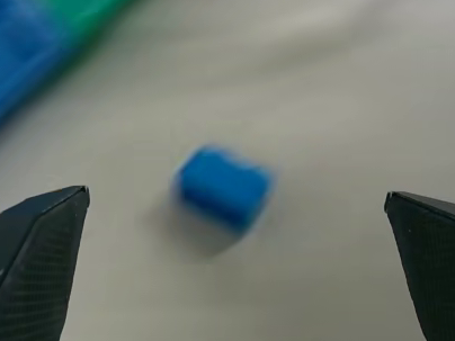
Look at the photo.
the blue block z-depth:
0.17 meters
the blue block - width:
0.03 meters
